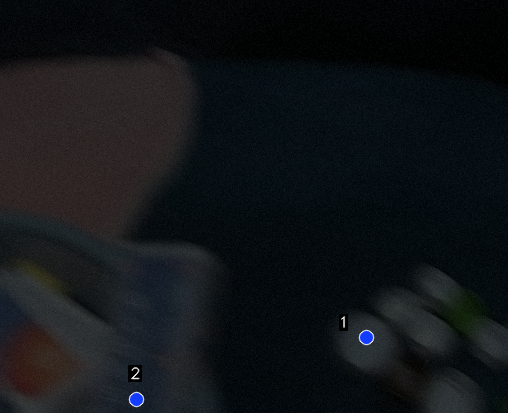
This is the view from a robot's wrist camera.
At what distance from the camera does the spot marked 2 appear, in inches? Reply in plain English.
The camera is 7.2 inches from the spot marked 2.
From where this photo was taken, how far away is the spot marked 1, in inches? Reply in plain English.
12.0 inches from the camera.
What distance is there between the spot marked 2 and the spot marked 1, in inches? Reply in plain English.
Looks like 6.8 inches.
